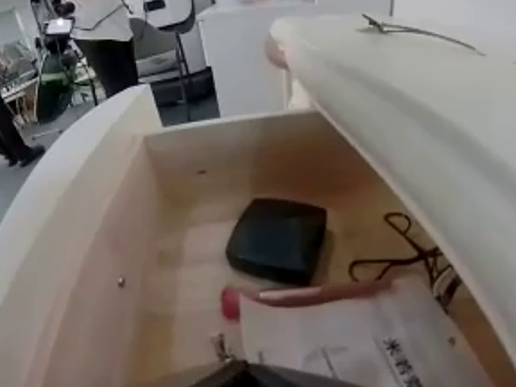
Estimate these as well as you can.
> How wide do my fingers need to spread to hold the black box at (275, 240) (cm)? Digits only.
6.8
> what depth is the white packet at (386, 355) at
(Unit: cm) Digits only.
14.1
> Let me know the depth of the black box at (275, 240). (Unit: cm) Digits only.
19.4
